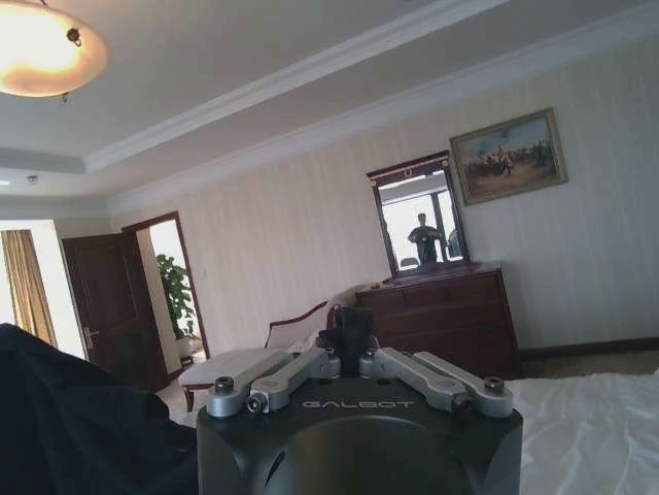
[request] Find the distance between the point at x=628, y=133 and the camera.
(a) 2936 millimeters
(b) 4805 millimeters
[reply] (a) 2936 millimeters
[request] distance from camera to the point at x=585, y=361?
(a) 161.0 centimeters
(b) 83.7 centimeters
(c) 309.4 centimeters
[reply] (c) 309.4 centimeters
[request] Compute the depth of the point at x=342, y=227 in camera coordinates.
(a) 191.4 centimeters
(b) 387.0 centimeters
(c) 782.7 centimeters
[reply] (b) 387.0 centimeters
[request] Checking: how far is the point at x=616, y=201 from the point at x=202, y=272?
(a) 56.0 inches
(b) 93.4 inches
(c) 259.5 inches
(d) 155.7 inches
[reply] (d) 155.7 inches
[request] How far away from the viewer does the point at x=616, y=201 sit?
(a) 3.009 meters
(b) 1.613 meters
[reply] (a) 3.009 meters
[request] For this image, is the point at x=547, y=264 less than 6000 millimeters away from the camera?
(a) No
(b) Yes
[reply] (b) Yes
